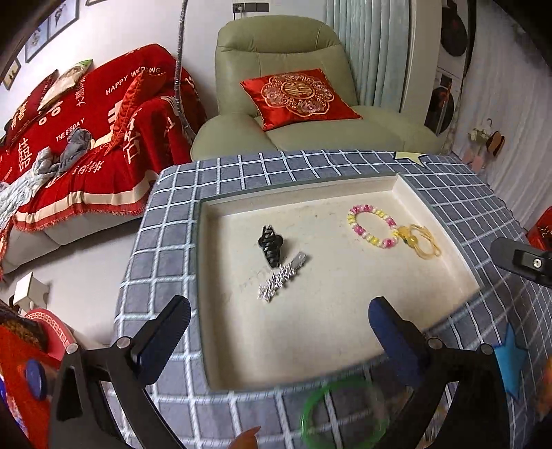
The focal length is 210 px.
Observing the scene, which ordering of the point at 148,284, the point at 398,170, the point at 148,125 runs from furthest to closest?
the point at 148,125 → the point at 398,170 → the point at 148,284

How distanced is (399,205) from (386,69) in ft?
3.469

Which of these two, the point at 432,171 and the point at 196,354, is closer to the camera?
the point at 196,354

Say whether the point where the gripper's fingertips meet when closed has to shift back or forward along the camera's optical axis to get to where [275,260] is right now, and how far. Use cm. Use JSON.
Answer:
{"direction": "forward", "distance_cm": 8.5}

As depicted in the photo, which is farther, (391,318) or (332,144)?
(332,144)

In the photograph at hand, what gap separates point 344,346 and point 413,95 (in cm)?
137.0

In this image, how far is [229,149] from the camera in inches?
21.52

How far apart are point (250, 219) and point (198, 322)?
0.150 meters

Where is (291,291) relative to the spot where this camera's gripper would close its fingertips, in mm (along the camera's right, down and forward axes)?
(13, 19, 72)

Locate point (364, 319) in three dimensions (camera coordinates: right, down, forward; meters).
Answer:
(0.081, 0.079, 0.180)

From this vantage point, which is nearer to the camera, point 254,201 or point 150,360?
point 150,360

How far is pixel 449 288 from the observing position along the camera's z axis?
7.54 inches

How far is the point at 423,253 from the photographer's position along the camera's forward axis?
0.223 metres

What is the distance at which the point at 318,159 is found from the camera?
371 millimetres

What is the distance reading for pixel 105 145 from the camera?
0.753 m

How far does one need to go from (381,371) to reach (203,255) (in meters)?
0.209

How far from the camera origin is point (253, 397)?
5.53 inches

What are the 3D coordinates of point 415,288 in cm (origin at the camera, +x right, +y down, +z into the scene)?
(15.1, 5.8, 19.5)

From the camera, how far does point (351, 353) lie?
0.527ft

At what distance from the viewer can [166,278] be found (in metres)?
0.213

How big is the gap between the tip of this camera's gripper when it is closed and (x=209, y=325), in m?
0.084

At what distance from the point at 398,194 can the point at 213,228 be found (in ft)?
0.915

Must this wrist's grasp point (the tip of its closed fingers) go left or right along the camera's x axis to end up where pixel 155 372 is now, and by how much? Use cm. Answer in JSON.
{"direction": "left", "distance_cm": 5.0}

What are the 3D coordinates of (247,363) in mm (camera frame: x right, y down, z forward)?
(-27, 109, 159)

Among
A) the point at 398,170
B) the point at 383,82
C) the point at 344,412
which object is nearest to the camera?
the point at 344,412

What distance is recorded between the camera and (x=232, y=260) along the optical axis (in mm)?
227
